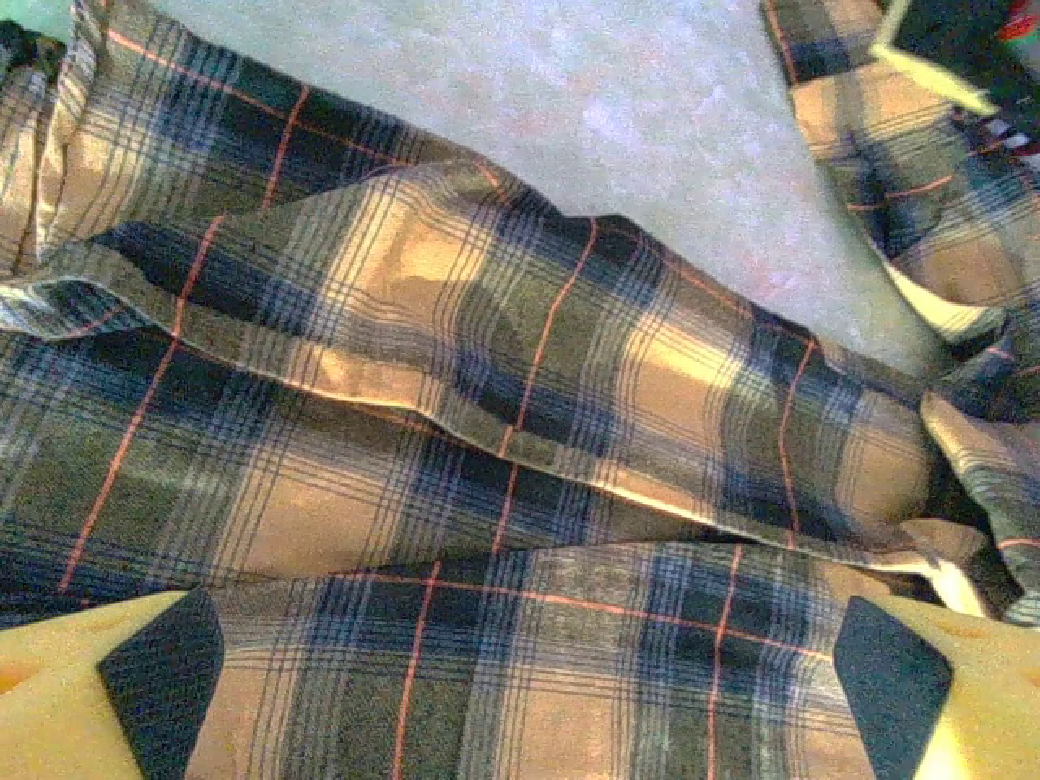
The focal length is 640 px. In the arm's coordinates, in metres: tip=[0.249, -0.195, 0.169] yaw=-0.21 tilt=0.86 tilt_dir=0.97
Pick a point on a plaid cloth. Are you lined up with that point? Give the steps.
Plaid cloth: at (522, 504)
Where the gripper would land if lowered vertically: (360, 572)
Offset right in the picture ≈ 0.062 m
Offset up in the picture ≈ 0.026 m
Picture right, in the arm's axes = (cos(yaw), sin(yaw)) = (cos(-0.21), sin(-0.21)) = (0.978, -0.208)
Picture up, in the arm's axes = (-sin(yaw), cos(yaw)) = (0.208, 0.978)
Move = offset right × picture right + offset up × picture up = 0.062 × (0.978, -0.208) + 0.026 × (0.208, 0.978) = (0.066, 0.013) m
Goal = tip + move = (0.249, -0.195) + (0.066, 0.013) = (0.315, -0.182) m
Distance to move = √(0.066² + 0.013²) = 0.067 m
Lined up (within 0.02 m)? 0.067 ≥ 0.02, so no
